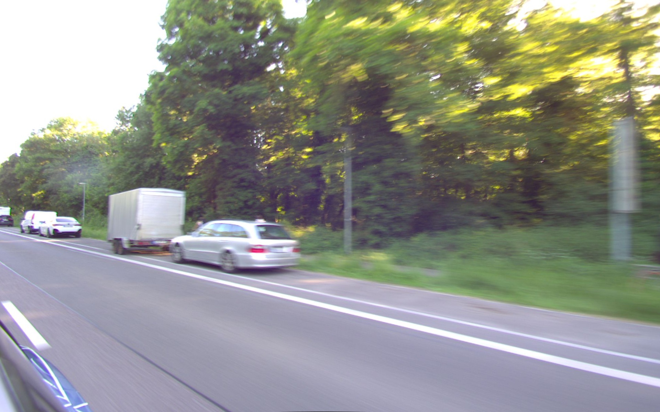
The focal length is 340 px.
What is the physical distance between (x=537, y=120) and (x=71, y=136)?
59.6 meters

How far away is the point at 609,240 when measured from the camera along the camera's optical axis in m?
10.0

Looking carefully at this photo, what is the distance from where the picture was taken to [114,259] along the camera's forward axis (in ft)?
39.2

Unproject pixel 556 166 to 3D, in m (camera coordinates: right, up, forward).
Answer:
(13.21, 2.15, 19.62)

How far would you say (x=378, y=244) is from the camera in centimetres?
1575

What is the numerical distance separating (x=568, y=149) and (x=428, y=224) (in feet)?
30.7

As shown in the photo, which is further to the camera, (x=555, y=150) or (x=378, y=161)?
(x=555, y=150)

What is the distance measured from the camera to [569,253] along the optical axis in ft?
32.8

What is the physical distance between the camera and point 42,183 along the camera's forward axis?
50971 mm

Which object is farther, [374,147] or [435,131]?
[435,131]

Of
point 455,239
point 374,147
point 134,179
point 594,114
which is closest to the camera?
point 455,239

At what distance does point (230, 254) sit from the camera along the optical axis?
29.9ft

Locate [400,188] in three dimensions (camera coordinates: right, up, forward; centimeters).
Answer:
(326, 69, 1467)

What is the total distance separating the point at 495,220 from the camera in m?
16.9

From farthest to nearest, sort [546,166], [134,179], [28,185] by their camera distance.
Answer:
[28,185]
[134,179]
[546,166]

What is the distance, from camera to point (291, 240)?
9.56 meters

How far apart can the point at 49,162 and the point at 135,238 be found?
5054 cm

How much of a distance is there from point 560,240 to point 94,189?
4409 cm

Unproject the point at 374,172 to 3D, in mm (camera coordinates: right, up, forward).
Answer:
(2101, 1338, 14520)

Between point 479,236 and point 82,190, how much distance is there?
47440 mm

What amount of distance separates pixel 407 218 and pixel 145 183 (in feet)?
87.8

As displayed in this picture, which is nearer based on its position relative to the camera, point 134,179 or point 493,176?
point 493,176

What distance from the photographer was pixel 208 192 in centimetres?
3127
